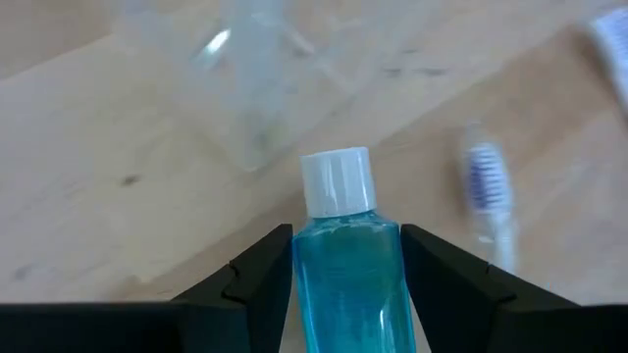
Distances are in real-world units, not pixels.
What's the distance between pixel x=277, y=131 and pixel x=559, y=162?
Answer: Best guess: 139 millimeters.
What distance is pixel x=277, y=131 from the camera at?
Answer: About 130 millimeters.
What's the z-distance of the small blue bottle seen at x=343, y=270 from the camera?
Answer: That's 94 millimeters.
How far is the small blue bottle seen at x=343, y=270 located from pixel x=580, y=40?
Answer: Looks like 181 millimeters.
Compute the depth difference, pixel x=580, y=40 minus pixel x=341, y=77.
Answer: That's about 28 millimeters.
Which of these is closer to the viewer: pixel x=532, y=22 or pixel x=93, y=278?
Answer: Looks like pixel x=93, y=278.
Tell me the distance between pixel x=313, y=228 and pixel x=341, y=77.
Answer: Just about 72 millimeters.
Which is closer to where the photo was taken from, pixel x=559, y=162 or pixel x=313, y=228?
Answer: I'd say pixel x=313, y=228.
